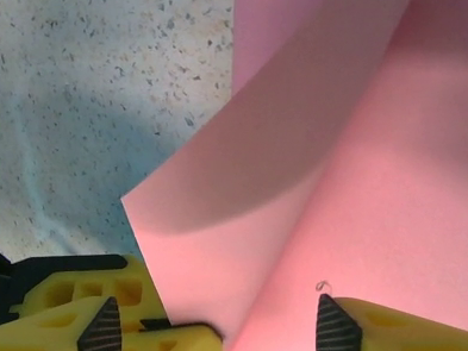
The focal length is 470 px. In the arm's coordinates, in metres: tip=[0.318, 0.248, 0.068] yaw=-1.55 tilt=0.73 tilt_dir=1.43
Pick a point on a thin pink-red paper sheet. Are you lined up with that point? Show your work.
Thin pink-red paper sheet: at (394, 158)
Spot straight below the gripper: (355, 211)
Error right in the picture: about 0.009 m
Error up in the picture: about 0.019 m
Picture right, in the arm's axes = (cos(yaw), sin(yaw)) = (cos(-1.55), sin(-1.55)) = (0.021, -1.000)
Picture up, in the arm's axes = (-sin(yaw), cos(yaw)) = (1.000, 0.021)
Move = error right * picture right + error up * picture up = 0.009 * (0.021, -1.000) + 0.019 * (1.000, 0.021) = (0.019, -0.009) m
Goal = tip + move = (0.318, 0.248) + (0.019, -0.009) = (0.337, 0.239) m
Length of the move = sqrt(0.019^2 + (-0.009)^2) = 0.021 m
Lined up (within 0.02 m)? 0.021 >= 0.02, so no
